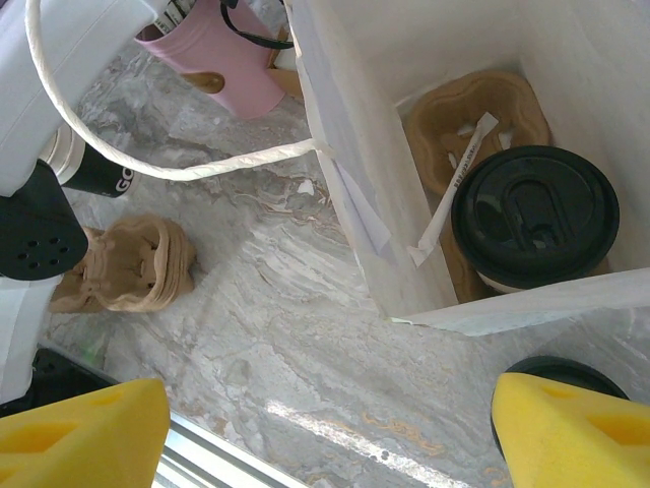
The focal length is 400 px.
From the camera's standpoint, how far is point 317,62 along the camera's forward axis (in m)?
0.16

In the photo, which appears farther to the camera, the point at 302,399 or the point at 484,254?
the point at 302,399

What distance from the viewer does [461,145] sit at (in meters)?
0.38

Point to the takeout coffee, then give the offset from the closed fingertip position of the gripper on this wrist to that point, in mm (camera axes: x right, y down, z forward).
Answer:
(535, 212), offset (116, -53, 128)

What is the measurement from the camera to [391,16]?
0.875ft

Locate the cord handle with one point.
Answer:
[183,172]

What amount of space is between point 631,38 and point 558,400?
17.2 centimetres

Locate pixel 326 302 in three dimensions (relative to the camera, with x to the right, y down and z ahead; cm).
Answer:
(0.0, 6.0, 41.2)

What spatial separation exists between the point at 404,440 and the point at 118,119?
0.61 m

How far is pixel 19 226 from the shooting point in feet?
0.91

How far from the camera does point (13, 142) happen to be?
25.4cm

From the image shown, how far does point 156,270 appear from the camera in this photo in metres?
0.42

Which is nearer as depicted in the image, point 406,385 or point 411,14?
point 411,14

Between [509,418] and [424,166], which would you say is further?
[424,166]

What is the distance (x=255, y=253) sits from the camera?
0.46 m

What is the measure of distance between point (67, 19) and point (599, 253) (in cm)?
32.5

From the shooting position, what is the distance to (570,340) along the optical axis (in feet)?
1.04

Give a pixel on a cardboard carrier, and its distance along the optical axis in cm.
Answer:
(477, 97), 35.0 cm

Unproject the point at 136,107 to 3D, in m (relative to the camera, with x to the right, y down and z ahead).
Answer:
(-0.294, -0.212, 0.610)

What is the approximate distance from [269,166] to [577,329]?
1.163 feet

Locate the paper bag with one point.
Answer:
(351, 123)
